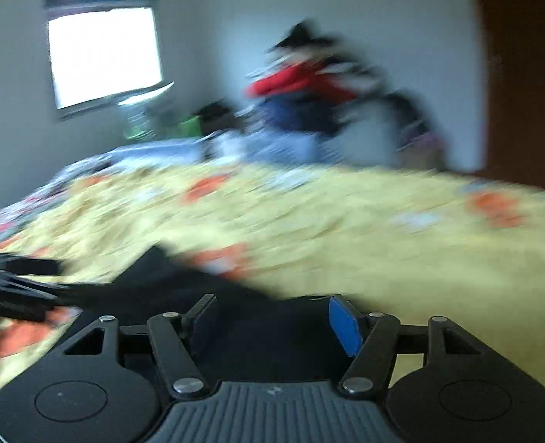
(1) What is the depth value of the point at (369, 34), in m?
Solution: Around 1.769 meters
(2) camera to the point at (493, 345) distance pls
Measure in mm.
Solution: Around 164 millimeters
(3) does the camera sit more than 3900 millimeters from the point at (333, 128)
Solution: No
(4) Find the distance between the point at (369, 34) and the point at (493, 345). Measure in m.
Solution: Around 2.276 meters
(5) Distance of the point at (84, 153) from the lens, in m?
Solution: Around 1.838 meters
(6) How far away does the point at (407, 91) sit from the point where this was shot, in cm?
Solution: Around 182.6 centimeters
